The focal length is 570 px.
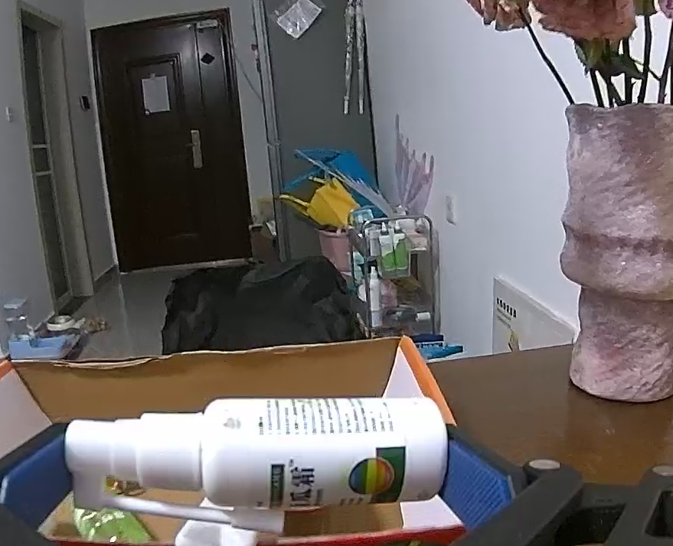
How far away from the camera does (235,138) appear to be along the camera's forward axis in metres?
4.492

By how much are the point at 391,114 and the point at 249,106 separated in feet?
7.523

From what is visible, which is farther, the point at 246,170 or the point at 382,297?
the point at 246,170

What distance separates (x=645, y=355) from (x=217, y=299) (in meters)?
1.201

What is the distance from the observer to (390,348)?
426mm

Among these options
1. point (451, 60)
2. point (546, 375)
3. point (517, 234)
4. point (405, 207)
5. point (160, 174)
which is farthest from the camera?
point (160, 174)

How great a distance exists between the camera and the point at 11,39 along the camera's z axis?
272.8cm

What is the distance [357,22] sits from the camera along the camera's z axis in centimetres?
275.4

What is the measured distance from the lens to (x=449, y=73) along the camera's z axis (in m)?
1.630

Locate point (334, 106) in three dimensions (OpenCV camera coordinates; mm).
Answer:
(2, -861, 2878)

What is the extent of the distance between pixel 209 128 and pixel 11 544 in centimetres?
464.7

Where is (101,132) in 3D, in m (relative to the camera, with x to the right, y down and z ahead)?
(-1.894, -1.175, 4.301)

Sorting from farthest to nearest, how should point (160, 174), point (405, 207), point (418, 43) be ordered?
point (160, 174), point (405, 207), point (418, 43)

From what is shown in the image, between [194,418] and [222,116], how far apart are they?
459.0cm

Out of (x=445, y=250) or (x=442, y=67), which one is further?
(x=445, y=250)

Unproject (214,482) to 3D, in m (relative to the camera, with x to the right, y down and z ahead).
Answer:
(-0.025, 0.045, 0.115)

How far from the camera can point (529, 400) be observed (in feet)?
1.491

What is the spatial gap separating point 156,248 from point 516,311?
3.801m

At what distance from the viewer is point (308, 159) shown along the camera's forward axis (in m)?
2.673

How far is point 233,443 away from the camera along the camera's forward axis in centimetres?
11.7

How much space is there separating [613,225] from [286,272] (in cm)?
117.5

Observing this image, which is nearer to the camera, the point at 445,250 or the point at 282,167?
the point at 445,250

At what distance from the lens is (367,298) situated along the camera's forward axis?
6.568ft
